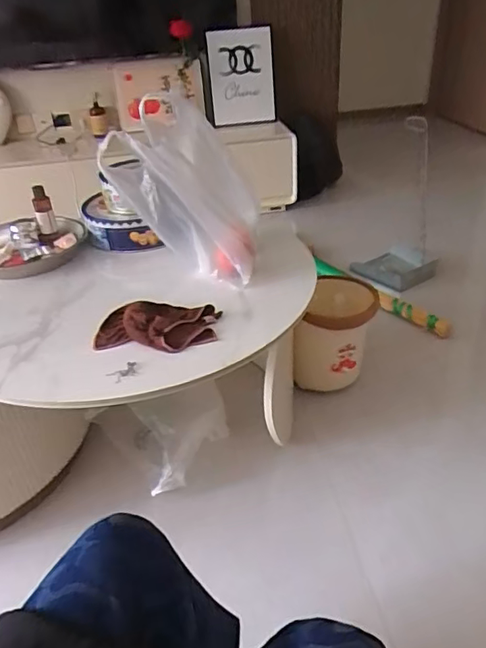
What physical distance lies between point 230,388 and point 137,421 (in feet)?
0.891

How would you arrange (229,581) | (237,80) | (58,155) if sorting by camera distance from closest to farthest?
(229,581), (58,155), (237,80)

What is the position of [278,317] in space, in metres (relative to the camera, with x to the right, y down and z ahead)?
(0.062, -0.011, 0.911)

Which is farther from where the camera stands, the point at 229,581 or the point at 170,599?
the point at 229,581

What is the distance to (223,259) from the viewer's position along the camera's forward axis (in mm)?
1019

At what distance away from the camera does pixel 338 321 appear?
125.9cm

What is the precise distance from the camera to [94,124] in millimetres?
2286

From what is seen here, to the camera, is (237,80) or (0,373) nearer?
(0,373)

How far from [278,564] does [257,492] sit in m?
0.150

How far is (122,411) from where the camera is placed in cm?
125.8

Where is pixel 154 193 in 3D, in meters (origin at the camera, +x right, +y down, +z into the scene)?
(-0.169, -0.249, 0.979)

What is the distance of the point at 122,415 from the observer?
1259mm

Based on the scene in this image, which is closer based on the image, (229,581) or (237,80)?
(229,581)

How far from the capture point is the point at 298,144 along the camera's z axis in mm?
2314

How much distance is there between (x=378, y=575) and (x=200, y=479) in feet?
1.341

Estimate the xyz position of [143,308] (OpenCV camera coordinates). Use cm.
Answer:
(-18.3, -2.8, 94.1)

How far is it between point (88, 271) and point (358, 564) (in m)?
0.840

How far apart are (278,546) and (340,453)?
25.3 centimetres

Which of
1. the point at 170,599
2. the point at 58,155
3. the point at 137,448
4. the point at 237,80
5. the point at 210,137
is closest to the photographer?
the point at 170,599

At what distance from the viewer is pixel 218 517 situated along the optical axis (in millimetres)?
1075

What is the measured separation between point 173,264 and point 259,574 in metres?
0.657

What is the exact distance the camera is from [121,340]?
891 millimetres

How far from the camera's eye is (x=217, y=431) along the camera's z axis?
1.211 metres
